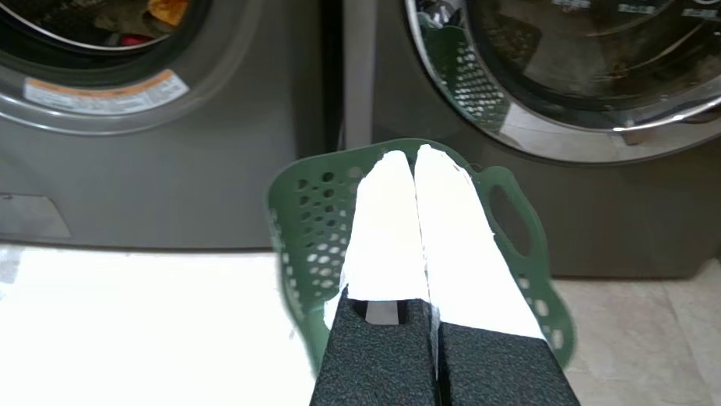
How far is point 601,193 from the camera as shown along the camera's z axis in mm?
737

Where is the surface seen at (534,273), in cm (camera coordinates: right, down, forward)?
(19.3, 7.8, 55.6)

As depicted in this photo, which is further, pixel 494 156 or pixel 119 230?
pixel 119 230

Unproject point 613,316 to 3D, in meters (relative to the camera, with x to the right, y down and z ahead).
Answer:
(0.426, 0.191, 0.841)

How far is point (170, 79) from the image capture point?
69.9 centimetres

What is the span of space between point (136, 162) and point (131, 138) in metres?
0.05

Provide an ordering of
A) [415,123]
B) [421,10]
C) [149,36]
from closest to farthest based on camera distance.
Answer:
1. [421,10]
2. [415,123]
3. [149,36]

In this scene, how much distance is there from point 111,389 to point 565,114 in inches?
29.38

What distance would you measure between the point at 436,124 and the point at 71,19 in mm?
700

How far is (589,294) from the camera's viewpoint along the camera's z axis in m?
0.87

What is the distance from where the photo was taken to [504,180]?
58.3 centimetres

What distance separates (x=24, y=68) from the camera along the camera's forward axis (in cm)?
69.5

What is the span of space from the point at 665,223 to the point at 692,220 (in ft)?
0.13

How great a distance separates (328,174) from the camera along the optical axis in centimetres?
69.5

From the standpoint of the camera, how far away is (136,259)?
0.91 metres

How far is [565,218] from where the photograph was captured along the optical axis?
0.78m

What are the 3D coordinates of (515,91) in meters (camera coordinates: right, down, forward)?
(0.193, -0.139, 0.620)

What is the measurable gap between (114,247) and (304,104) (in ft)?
1.53

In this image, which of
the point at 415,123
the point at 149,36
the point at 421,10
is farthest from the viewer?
the point at 149,36

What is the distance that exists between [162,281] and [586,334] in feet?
2.36

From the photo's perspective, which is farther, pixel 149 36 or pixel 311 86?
pixel 149 36

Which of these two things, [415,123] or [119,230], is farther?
[119,230]

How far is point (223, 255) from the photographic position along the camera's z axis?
91.8 cm
